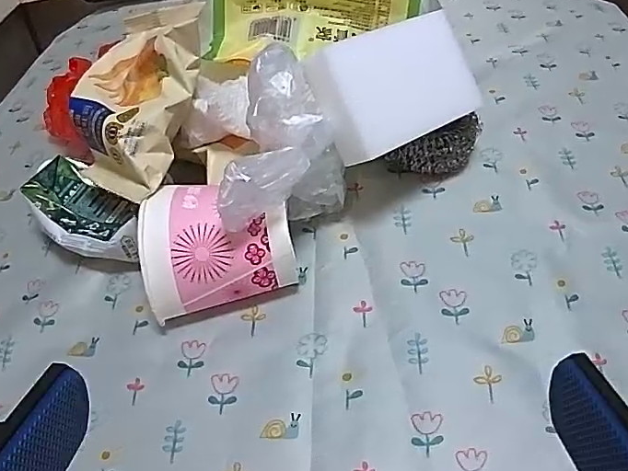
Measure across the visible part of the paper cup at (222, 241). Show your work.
Physical size ≈ 8.5 cm
Edge pixels: (140, 260), (286, 227)
Size in the image = √((286 - 140)² + (260 - 227)²) = 150 px
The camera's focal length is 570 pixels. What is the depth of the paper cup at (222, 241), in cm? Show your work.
Distance from the camera = focal length × physical size / size in the image = 570 × 8.5 / 150 = 32.3 cm
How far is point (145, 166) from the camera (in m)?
0.329
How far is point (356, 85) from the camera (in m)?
0.316
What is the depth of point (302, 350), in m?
0.305
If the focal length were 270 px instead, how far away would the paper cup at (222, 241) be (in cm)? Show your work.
Distance from the camera = focal length × physical size / size in the image = 270 × 8.5 / 150 = 15.3 cm
